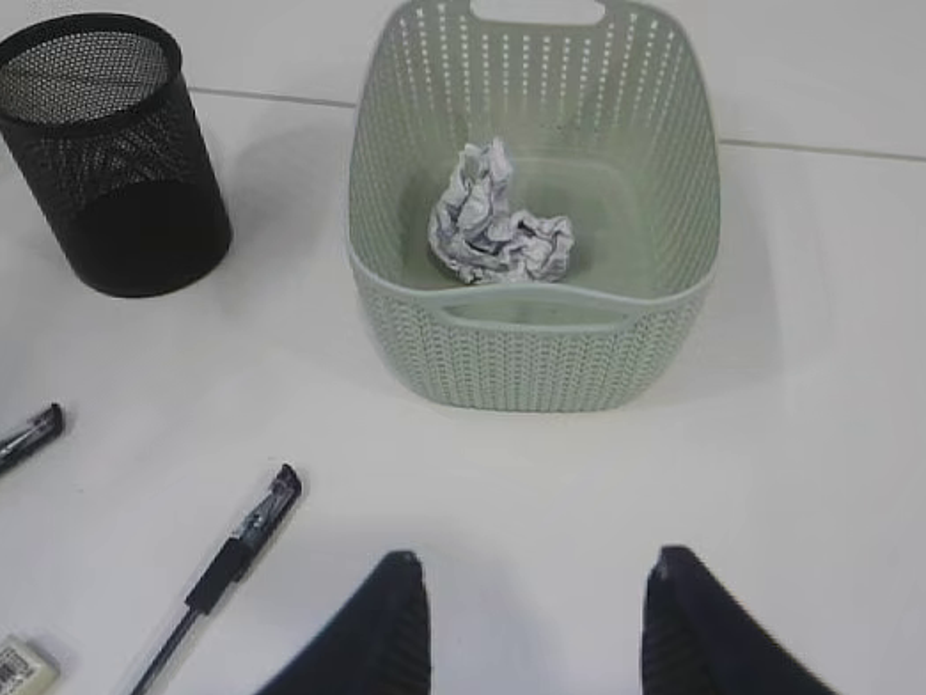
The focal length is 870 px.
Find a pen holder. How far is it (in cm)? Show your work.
Pixel: (103, 153)
Opposite edges: (34, 197), (193, 108)
Size in pixels = √((193 - 34)² + (197 - 108)²) = 182 px
Physical size ≈ 8.1 cm
Depth = focal length · physical size / size in pixels = 870 · 8.1 / 182 = 38.7 cm
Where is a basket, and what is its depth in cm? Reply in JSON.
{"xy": [540, 346], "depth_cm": 33.8}
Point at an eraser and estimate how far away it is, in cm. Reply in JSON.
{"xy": [7, 683], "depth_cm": 30.9}
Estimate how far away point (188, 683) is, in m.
0.323
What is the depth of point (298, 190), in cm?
48.2
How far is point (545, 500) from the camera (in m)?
0.374
